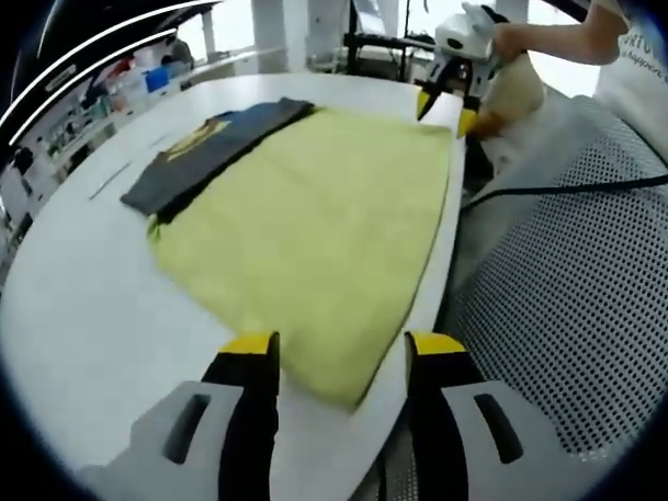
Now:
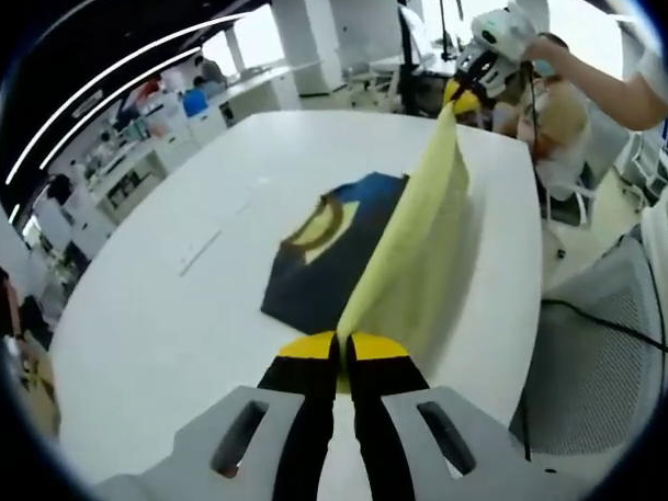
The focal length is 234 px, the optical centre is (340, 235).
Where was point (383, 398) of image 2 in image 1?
on the gripper
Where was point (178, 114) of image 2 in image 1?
[139, 88]
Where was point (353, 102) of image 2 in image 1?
hidden
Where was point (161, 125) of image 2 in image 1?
[122, 99]
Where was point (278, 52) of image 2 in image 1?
[249, 38]
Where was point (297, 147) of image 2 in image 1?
[223, 97]
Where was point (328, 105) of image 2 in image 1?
hidden
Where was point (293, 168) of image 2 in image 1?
[210, 109]
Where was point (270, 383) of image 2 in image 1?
on the gripper
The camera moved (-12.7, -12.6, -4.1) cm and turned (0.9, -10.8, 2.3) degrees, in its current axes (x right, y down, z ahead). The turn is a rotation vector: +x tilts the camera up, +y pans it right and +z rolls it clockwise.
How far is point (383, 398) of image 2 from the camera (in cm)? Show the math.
Match in image 1: it moves with the camera, so can't triangulate
Depth ≈ 5.9 cm
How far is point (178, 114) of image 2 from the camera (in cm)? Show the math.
Match in image 1: (139, 88)
Lens distortion: too large to triangulate
Depth ≈ 166.8 cm
